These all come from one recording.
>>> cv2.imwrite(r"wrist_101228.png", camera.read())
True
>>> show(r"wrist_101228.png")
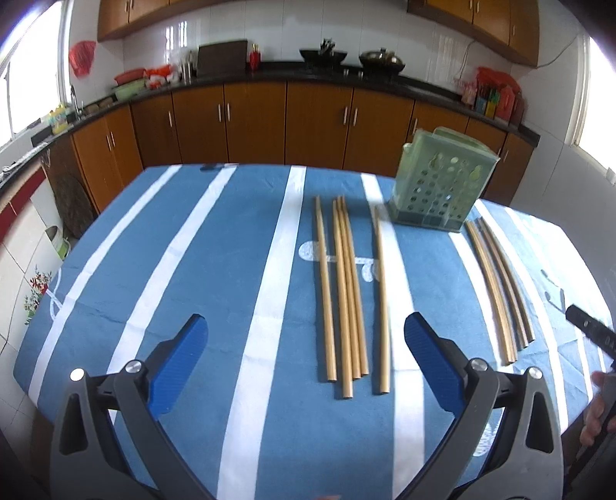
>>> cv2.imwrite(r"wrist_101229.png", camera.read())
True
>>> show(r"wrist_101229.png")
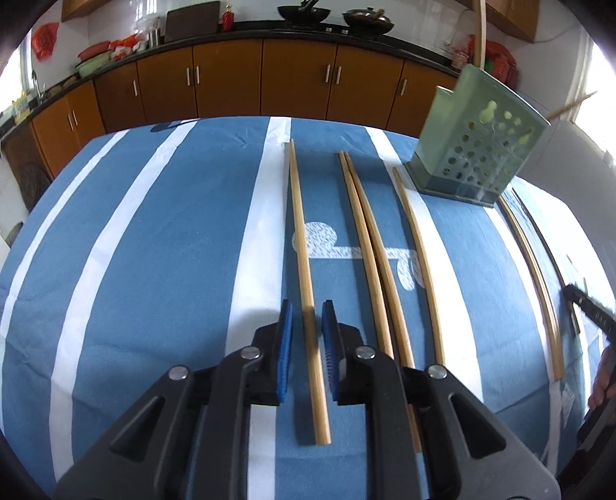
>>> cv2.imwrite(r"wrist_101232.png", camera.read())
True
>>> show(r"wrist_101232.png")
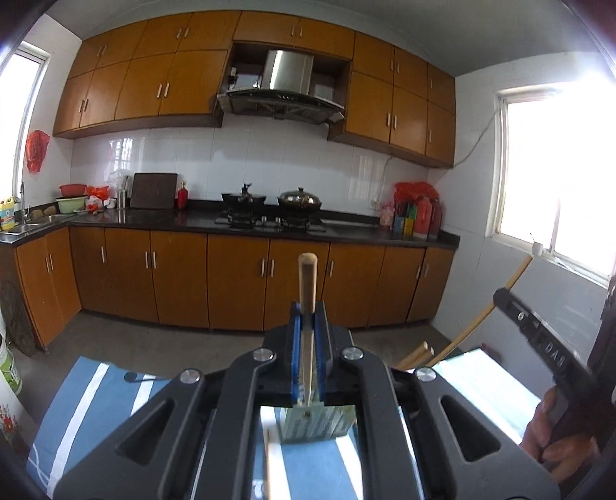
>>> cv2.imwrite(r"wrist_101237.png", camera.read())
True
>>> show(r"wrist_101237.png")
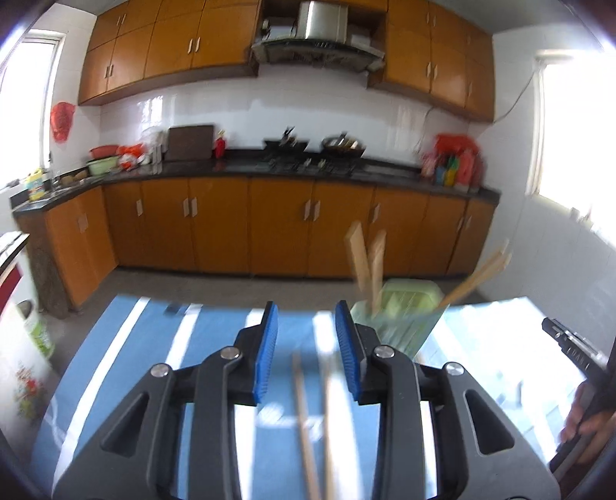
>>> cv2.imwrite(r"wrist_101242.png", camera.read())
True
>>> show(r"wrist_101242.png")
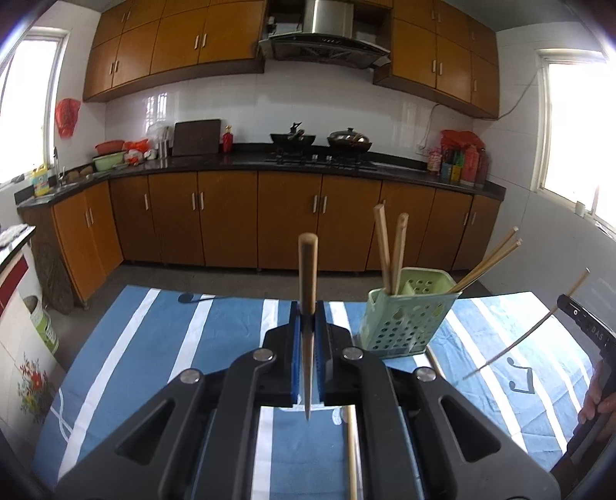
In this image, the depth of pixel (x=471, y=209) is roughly 1436 mm.
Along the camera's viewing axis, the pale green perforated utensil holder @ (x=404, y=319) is 298 mm out.
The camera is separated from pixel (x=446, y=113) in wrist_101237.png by 1607 mm.
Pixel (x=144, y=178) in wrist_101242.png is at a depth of 1193 mm.
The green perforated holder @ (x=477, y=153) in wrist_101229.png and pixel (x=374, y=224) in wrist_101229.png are 135 mm apart.
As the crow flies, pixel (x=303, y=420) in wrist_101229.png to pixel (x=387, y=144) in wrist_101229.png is 297 mm.
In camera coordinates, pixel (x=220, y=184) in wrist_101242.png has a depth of 1273 mm.
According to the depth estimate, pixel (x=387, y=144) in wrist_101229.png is 267 mm from the camera.
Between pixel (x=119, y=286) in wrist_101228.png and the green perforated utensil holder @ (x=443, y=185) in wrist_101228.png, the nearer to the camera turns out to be pixel (x=119, y=286) in wrist_101228.png.
